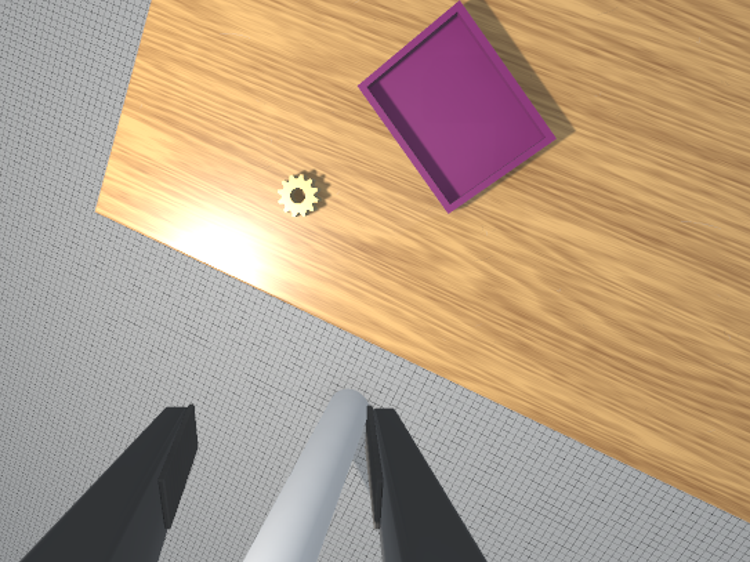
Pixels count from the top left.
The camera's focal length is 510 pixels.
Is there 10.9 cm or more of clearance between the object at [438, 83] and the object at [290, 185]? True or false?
false

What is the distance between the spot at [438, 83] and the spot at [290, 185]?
11.5 cm

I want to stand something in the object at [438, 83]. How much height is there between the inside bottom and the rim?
0.9 cm

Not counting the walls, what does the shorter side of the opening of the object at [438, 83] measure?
6.7 cm

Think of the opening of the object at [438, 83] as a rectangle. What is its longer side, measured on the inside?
9.1 cm

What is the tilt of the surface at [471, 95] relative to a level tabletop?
0 deg

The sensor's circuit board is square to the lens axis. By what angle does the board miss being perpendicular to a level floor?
76 deg

